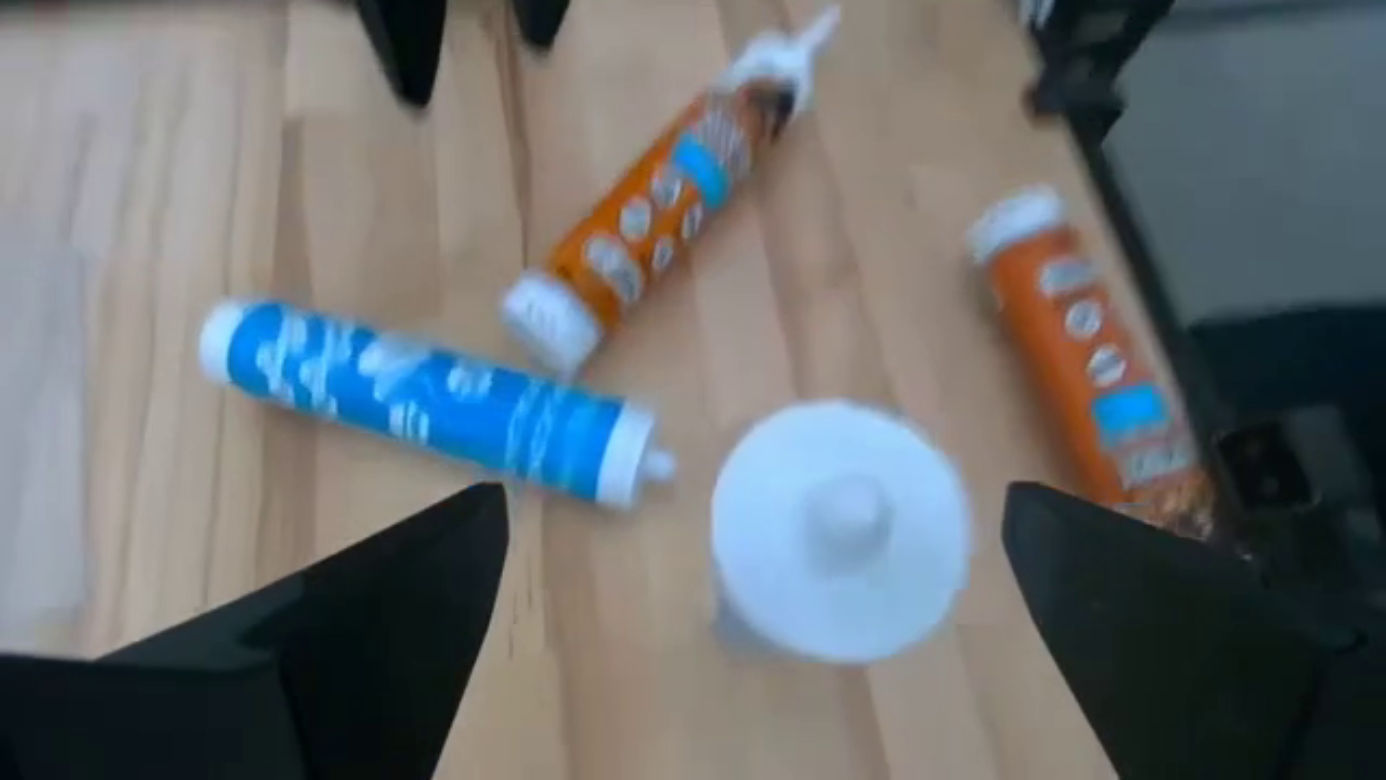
Planning a pinch grasp on the blue-and-white tube: how wide is it?
About 45 mm.
The blue-and-white tube length?
That's around 229 mm.
Please report the distance between the lens and the blue-and-white tube.
Looks like 316 mm.
